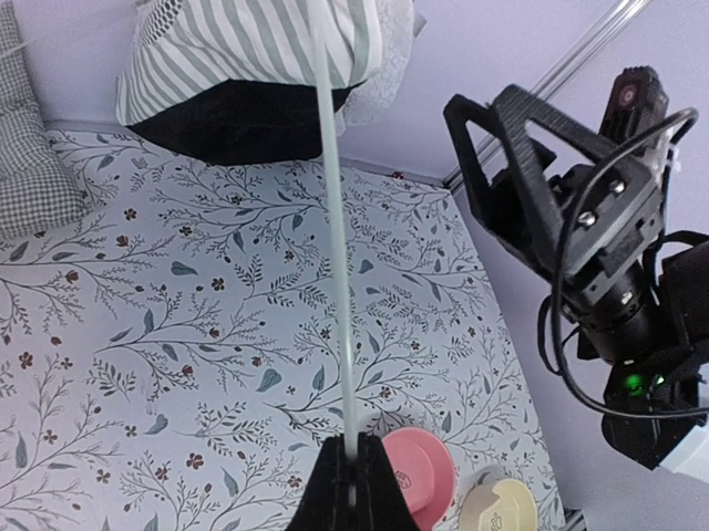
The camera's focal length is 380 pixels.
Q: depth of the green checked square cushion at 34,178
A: 30 centimetres
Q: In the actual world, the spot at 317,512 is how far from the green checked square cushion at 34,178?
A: 43 centimetres
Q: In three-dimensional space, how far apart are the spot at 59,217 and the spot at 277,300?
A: 27 centimetres
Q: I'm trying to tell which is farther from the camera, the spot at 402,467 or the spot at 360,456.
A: the spot at 402,467
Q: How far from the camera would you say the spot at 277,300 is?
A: 45 centimetres
